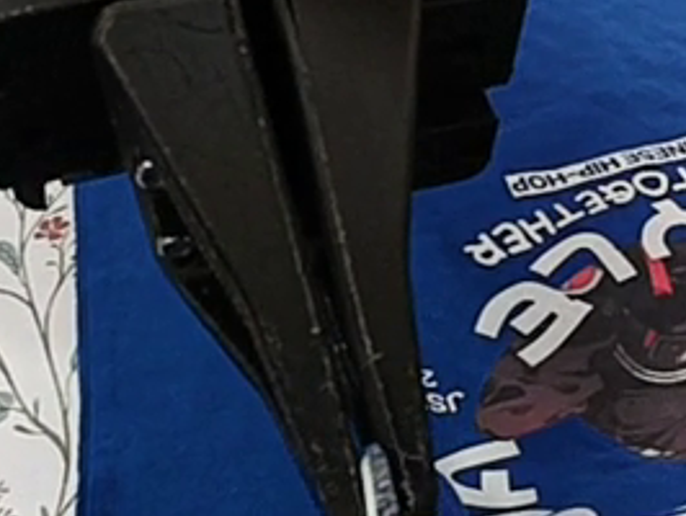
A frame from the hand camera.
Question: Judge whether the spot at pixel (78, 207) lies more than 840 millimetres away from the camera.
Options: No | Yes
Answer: No

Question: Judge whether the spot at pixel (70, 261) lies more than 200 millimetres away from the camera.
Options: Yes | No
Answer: Yes

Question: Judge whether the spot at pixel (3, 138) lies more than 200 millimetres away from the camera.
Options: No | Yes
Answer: No

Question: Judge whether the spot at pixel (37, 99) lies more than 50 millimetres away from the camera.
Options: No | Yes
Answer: Yes

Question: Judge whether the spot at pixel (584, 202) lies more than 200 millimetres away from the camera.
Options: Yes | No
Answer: Yes

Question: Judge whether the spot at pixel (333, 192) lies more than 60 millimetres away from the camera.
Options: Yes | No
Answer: Yes

